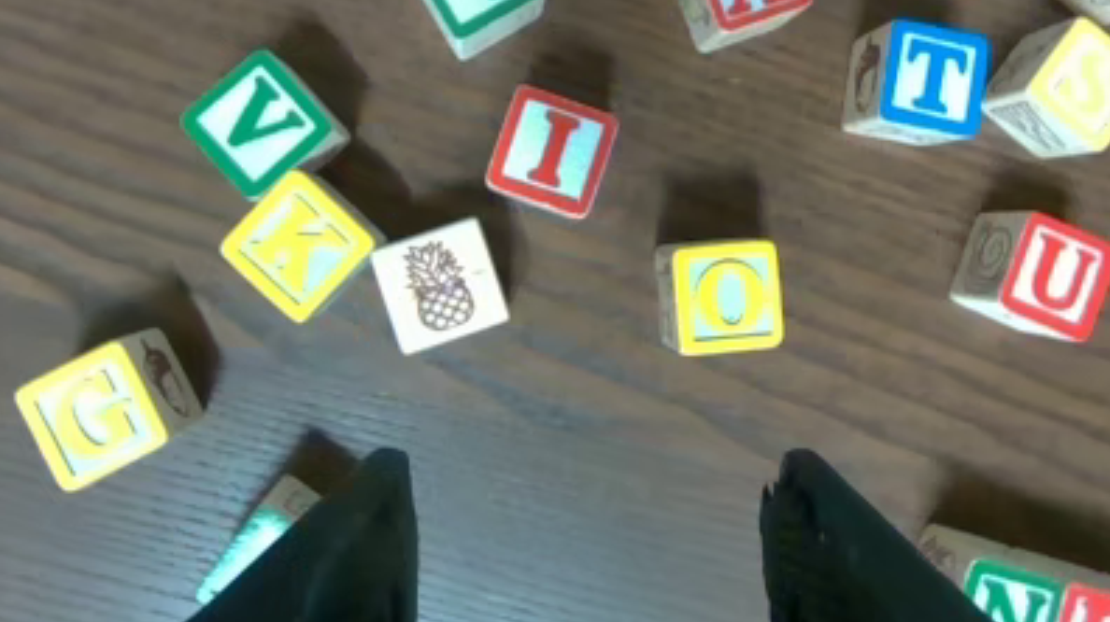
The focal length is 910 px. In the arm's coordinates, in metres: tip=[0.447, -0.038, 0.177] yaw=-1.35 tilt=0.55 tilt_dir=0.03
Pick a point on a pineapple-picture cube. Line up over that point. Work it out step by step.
Pineapple-picture cube: at (438, 273)
Where the gripper would land: (506, 340)
Gap right in the picture: about -0.020 m
Gap up in the picture: about 0.021 m
Picture right, in the arm's axes = (cos(yaw), sin(yaw)) = (cos(-1.35), sin(-1.35)) = (0.219, -0.976)
Picture up, in the arm's axes = (-sin(yaw), cos(yaw)) = (0.976, 0.219)
Move = gap right * picture right + gap up * picture up = -0.020 * (0.219, -0.976) + 0.021 * (0.976, 0.219) = (0.016, 0.024) m
New position = tip + move = (0.447, -0.038) + (0.016, 0.024) = (0.463, -0.014) m
Distance to move = sqrt(0.016^2 + 0.024^2) = 0.029 m
Lined up already (within 0.02 m)? 0.029 >= 0.02, so no
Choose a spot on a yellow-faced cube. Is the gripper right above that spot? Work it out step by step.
Yellow-faced cube: at (301, 245)
Where the gripper would land: (506, 340)
Gap right in the picture: about -0.056 m
Gap up in the picture: about 0.027 m
Picture right, in the arm's axes = (cos(yaw), sin(yaw)) = (cos(-1.35), sin(-1.35)) = (0.219, -0.976)
Picture up, in the arm's axes = (-sin(yaw), cos(yaw)) = (0.976, 0.219)
Move = gap right * picture right + gap up * picture up = -0.056 * (0.219, -0.976) + 0.027 * (0.976, 0.219) = (0.014, 0.061) m
New position = tip + move = (0.447, -0.038) + (0.014, 0.061) = (0.461, 0.023) m
Distance to move = sqrt(0.014^2 + 0.061^2) = 0.063 m
Lined up (within 0.02 m)? 0.063 >= 0.02, so no
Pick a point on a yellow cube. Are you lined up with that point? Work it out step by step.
Yellow cube: at (1066, 91)
Where the gripper would land: (506, 340)
Gap right in the picture: about 0.160 m
Gap up in the picture: about 0.076 m
Picture right, in the arm's axes = (cos(yaw), sin(yaw)) = (cos(-1.35), sin(-1.35)) = (0.219, -0.976)
Picture up, in the arm's axes = (-sin(yaw), cos(yaw)) = (0.976, 0.219)
Move = gap right * picture right + gap up * picture up = 0.160 * (0.219, -0.976) + 0.076 * (0.976, 0.219) = (0.109, -0.140) m
New position = tip + move = (0.447, -0.038) + (0.109, -0.140) = (0.556, -0.178) m
Distance to move = sqrt(0.109^2 + (-0.140)^2) = 0.177 m
Lined up (within 0.02 m)? 0.177 >= 0.02, so no
